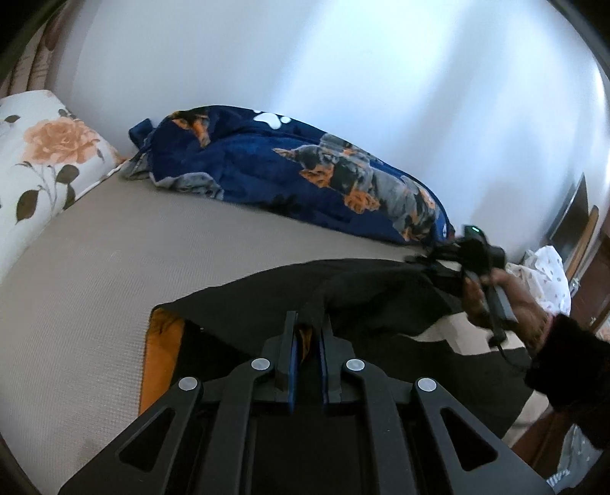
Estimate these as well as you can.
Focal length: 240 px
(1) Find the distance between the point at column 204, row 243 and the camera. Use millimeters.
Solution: 295 mm
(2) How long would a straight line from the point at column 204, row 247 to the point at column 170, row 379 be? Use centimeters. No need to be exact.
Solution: 18 cm
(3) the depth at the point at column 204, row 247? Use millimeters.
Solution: 289 mm
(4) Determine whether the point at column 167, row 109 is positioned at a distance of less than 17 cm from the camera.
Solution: No
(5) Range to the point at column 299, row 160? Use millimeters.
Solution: 413 mm
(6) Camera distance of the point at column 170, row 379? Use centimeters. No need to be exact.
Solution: 14 cm
